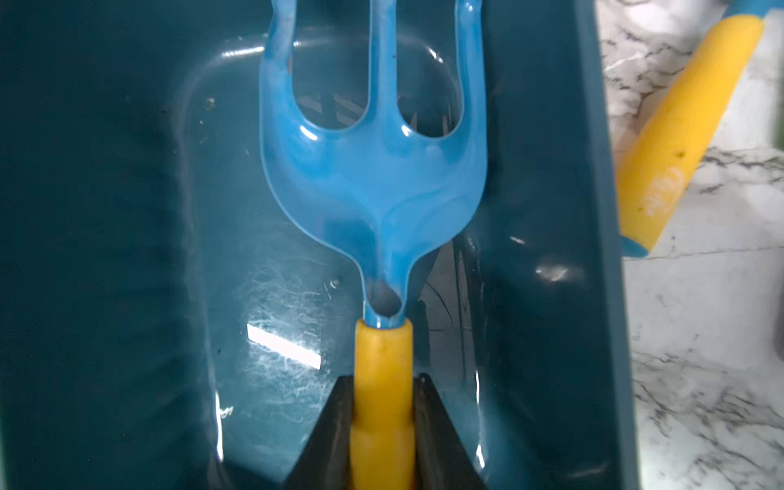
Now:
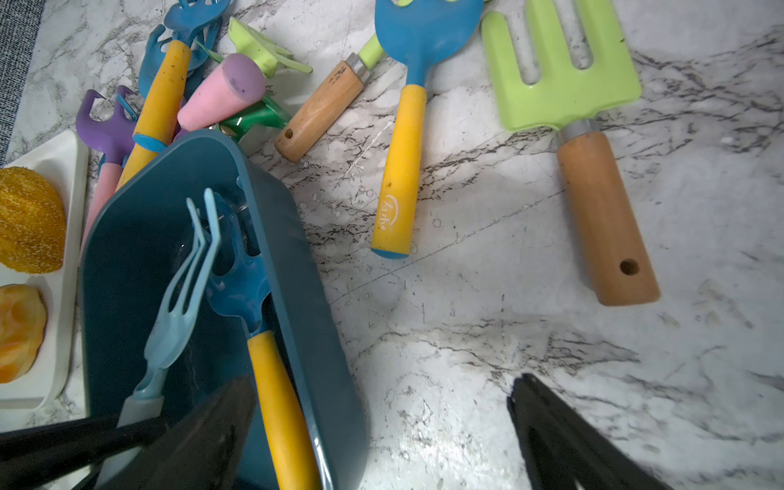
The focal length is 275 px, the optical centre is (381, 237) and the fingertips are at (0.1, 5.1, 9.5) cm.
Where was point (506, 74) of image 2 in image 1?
out of view
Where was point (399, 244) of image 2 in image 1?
[652, 241]
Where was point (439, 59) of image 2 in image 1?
out of view
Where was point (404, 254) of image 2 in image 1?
[645, 255]
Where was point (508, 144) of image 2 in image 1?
[766, 166]
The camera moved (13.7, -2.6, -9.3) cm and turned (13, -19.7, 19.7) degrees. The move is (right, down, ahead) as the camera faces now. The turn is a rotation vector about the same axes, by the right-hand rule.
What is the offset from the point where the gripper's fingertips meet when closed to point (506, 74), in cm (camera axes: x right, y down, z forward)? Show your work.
In image 1: out of view, so can't triangulate
Estimated depth ≈ 17.2 cm
Right of the camera ≈ 7.8 cm
Down from the camera ≈ -9.5 cm
Offset = (right, down, depth) − fingertips = (7.8, -9.5, 17.2) − (0.1, 5.1, 9.5) = (7.7, -14.6, 7.7) cm
Between the fingers? no
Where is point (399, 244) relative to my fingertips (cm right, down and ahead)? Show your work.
In image 1: (652, 241)
Lens distortion: small
Without the rotation = (652, 241) rotated by (-13, 19.7, -19.7) degrees = (925, 154)
Shift in x = 925 − 399 = 526 px
Pixels from centre = 925 − 381 = 544 px
Depth = (focal length × move right − pixels from centre × move ahead) ÷ shift = (275 × 13.7 − 544 × (-9.3)) ÷ 526 = (3767.5 − (-5059.2)) ÷ 526 = 8826.7 ÷ 526 = 16.8 cm
Right of the camera = (x − centre x) × depth ÷ focal length = (399 − 381) × 16.8 ÷ 275 = 1.1 cm
Down from the camera = (y − centre y) × depth ÷ focal length = (244 − 237) × 16.8 ÷ 275 = 0.4 cm
Offset = (right, down, depth) − fingertips = (1.1, 0.4, 16.8) − (0.1, 5.1, 9.5) = (1.0, -4.7, 7.3) cm
Between the fingers? no
